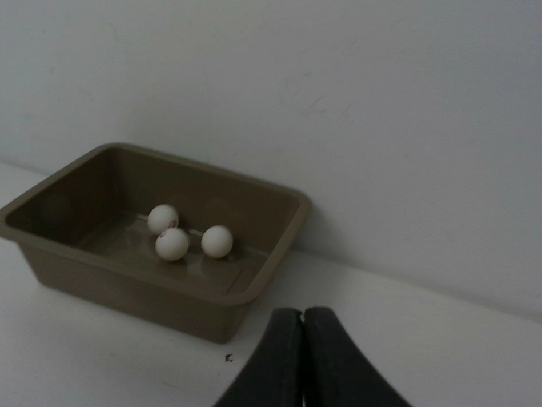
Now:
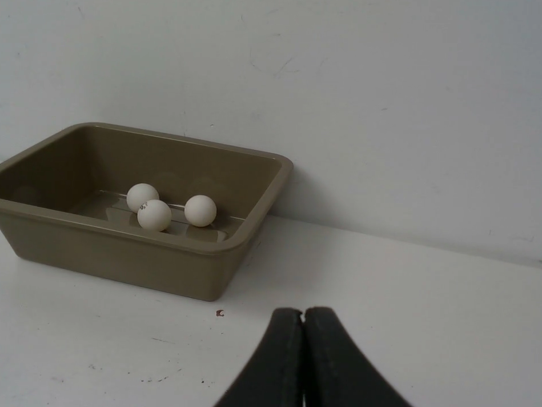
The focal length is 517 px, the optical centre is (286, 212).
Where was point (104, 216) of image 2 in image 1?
[124, 242]
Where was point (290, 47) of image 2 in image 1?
[317, 94]
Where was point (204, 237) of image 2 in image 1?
[220, 268]
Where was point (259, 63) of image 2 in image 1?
[285, 106]
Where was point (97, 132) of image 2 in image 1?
[124, 153]
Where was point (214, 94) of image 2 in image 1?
[239, 129]
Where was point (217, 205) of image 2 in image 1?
[234, 236]
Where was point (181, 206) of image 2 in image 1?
[199, 235]
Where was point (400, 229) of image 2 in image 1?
[411, 272]
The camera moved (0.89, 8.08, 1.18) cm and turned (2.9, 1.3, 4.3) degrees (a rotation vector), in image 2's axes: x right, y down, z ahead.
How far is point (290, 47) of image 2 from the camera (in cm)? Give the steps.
In image 1: (317, 94)
Lens distortion: small
Without the rotation = (317, 94) rotated by (-2.9, -1.3, -4.3) degrees = (297, 120)
Shift in y = 120 − 47 = 73 px
Pixels from centre = 120 − 212 = -92 px
Depth = (focal length × move down − pixels from centre × move ahead) ÷ shift = (517 × 8.08 − (-92) × 1.18) ÷ 73 = (4177.36 − (-108.56)) ÷ 73 = 4285.92 ÷ 73 = 58.7 cm
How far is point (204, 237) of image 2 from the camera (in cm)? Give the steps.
In image 1: (220, 268)
Lens distortion: small
Without the rotation = (220, 268) rotated by (-2.9, -1.3, -4.3) degrees = (213, 300)
Shift in y = 300 − 237 = 63 px
Pixels from centre = 300 − 212 = 88 px
Depth = (focal length × move down − pixels from centre × move ahead) ÷ shift = (517 × 8.08 − 88 × 1.18) ÷ 63 = (4177.36 − 103.84) ÷ 63 = 4073.52 ÷ 63 = 64.7 cm
